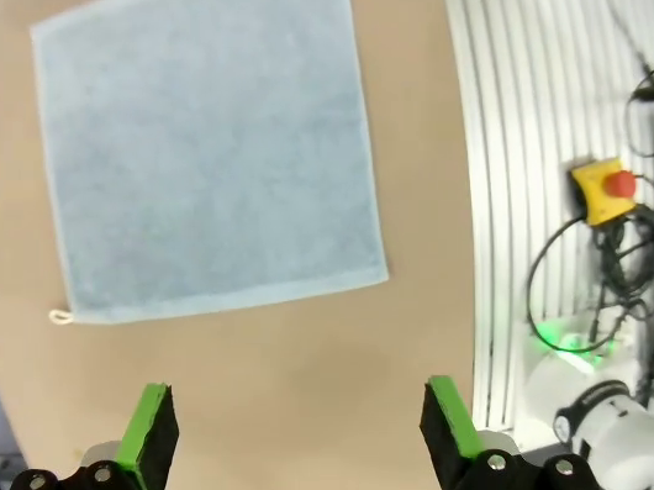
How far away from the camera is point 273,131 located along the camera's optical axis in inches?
16.39

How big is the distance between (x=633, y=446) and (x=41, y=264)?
2.310 ft

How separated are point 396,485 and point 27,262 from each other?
51.8 centimetres

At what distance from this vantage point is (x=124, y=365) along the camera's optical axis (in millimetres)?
450

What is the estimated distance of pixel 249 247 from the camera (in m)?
0.435

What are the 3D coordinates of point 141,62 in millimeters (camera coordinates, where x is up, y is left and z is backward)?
(184, 181, -394)

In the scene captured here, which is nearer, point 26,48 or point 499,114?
point 26,48

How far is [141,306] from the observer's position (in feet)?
1.438

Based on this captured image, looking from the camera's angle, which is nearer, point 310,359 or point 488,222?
point 310,359

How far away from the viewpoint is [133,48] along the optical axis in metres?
0.391

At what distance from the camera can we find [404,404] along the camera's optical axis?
0.480m

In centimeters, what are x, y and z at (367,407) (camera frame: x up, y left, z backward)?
(-18.1, -4.6, -47.7)

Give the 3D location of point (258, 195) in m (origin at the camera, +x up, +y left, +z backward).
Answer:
(0.048, 0.065, -0.426)

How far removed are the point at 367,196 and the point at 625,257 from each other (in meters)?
0.481

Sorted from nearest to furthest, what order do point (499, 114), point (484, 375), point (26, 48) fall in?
point (26, 48), point (499, 114), point (484, 375)

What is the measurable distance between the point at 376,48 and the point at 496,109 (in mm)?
237

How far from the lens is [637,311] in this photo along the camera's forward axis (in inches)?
24.25

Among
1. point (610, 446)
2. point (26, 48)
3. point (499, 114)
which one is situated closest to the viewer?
point (26, 48)

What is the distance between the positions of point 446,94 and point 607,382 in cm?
44.1

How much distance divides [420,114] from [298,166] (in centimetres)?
13.1

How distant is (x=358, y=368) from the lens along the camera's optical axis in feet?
1.531

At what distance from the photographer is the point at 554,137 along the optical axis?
1.884ft

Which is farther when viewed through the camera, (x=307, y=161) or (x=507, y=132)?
(x=507, y=132)
